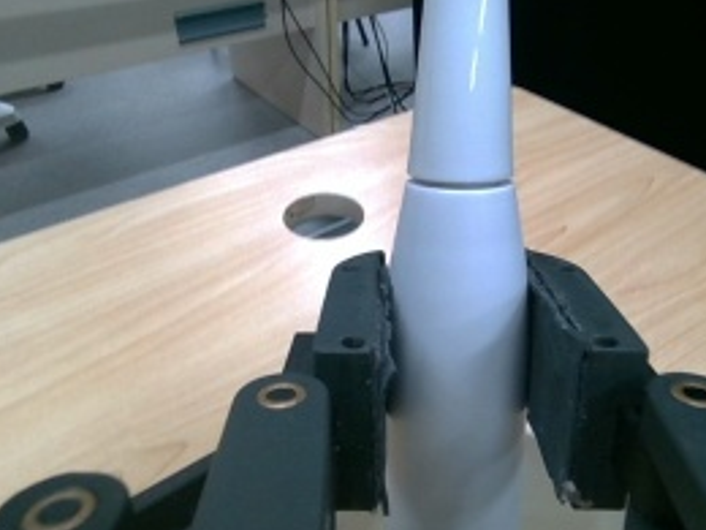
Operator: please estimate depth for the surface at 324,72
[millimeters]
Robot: 1579 millimeters.
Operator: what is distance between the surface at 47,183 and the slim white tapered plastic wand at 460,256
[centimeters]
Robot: About 162.9 centimeters.
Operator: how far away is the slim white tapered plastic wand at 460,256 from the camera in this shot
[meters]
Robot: The camera is 0.090 meters from the slim white tapered plastic wand at 460,256.
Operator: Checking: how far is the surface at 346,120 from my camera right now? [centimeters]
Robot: Maybe 173.4 centimeters.
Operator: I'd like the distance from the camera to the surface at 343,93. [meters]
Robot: It's roughly 1.672 meters from the lens.
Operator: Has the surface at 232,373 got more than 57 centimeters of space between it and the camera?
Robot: No.
